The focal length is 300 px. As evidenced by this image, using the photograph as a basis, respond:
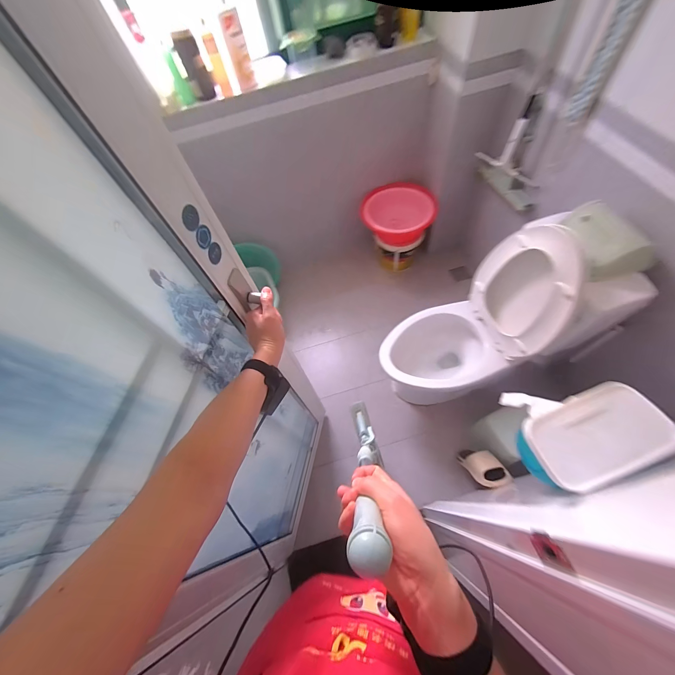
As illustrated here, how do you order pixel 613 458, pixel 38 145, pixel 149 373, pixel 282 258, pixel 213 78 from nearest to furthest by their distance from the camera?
pixel 38 145, pixel 149 373, pixel 613 458, pixel 213 78, pixel 282 258

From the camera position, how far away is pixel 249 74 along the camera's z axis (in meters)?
1.08

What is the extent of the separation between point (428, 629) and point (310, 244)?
2.00 metres

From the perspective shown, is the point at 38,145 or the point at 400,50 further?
the point at 400,50

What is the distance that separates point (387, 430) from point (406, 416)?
0.378 feet

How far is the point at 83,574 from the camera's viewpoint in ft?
0.63

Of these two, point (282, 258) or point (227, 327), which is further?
point (282, 258)

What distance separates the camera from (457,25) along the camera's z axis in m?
0.99

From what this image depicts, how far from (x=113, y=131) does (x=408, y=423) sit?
1415mm

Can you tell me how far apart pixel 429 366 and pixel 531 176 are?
0.84m

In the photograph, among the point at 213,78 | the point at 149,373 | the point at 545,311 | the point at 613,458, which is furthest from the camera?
the point at 213,78

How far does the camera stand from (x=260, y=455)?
29.18 inches

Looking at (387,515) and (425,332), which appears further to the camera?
(425,332)

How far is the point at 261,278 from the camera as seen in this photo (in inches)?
56.91

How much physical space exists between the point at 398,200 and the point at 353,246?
2.099ft

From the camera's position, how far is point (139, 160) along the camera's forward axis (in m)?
0.32

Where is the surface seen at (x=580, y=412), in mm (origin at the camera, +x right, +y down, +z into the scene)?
(443, 135, 543)

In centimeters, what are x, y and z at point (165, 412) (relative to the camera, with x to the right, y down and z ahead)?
(-23.5, 10.3, 40.9)

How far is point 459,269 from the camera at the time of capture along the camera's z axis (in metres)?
1.88

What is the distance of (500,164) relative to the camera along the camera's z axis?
1186mm

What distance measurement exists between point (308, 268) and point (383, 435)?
124.0cm

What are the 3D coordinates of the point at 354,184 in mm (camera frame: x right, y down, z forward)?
(108, -951, 1858)

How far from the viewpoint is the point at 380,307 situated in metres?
2.21
